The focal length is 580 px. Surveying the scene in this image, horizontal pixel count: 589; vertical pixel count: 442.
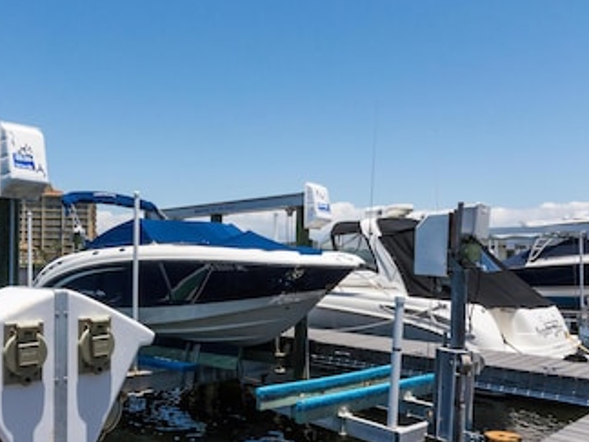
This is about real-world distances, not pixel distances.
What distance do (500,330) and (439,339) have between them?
45.2 inches

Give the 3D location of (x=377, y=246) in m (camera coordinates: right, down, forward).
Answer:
(1.94, 0.66, 14.06)

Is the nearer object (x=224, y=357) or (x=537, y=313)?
(x=224, y=357)

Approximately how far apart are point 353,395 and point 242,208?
4678 millimetres

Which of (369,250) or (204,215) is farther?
(369,250)

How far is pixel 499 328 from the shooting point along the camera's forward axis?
11373 millimetres

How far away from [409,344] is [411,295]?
1.88 m

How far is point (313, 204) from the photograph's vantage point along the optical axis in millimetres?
9206

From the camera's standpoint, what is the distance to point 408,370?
10.1m

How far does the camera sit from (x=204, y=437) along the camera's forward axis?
853cm

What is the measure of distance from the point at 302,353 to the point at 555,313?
570 centimetres

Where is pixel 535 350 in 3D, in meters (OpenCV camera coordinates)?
(4.51, 2.48, 11.23)

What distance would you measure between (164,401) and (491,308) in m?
6.56

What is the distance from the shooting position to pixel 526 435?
9.21 m

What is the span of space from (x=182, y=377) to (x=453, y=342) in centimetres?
482

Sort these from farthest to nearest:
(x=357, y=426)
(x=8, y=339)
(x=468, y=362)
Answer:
1. (x=357, y=426)
2. (x=468, y=362)
3. (x=8, y=339)

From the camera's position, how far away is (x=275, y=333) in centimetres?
961

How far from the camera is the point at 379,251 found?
13961 mm

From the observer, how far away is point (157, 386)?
7932mm

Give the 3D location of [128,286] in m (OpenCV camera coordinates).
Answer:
(-2.69, 1.07, 9.03)

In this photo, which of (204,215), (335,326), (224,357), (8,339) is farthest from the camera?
(335,326)

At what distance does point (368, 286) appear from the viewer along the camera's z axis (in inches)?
541

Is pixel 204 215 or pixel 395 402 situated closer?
pixel 395 402
